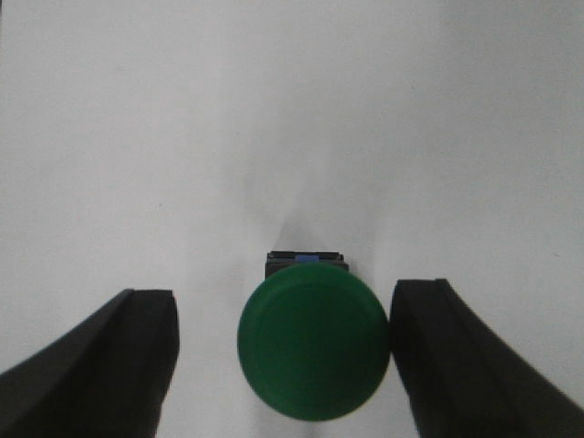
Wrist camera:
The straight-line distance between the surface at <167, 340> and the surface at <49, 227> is 12.5 centimetres.
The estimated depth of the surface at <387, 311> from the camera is 20.5 centimetres.
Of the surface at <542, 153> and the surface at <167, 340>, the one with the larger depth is the surface at <542, 153>.
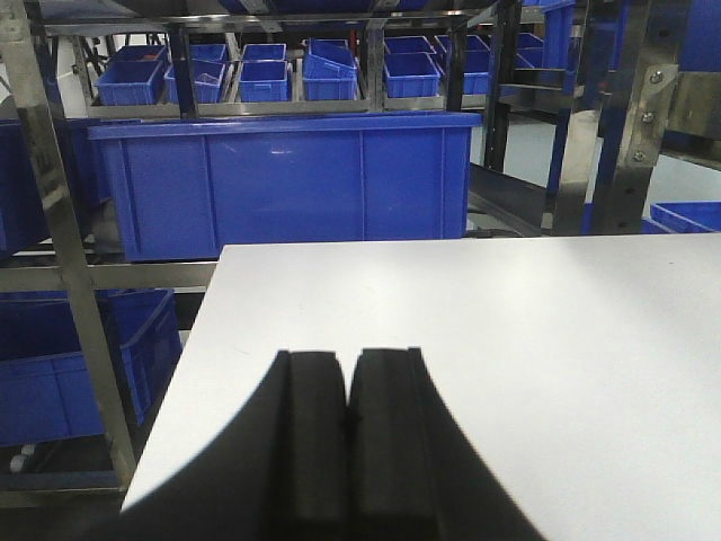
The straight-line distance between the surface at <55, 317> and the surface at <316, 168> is 92.0 centimetres.
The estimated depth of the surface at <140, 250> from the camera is 71.5 centimetres.
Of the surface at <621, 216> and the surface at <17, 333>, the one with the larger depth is the surface at <17, 333>.
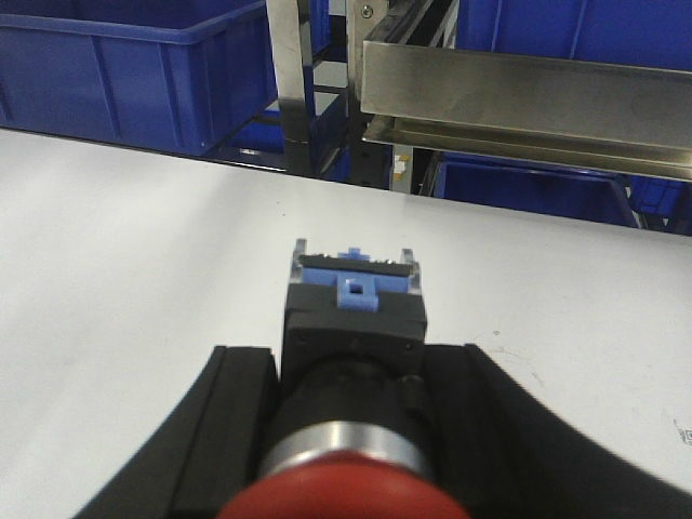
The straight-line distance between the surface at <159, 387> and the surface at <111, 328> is 8.6 centimetres.
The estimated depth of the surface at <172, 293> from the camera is 52.5 centimetres.
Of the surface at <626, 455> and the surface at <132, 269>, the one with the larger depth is the surface at <132, 269>.
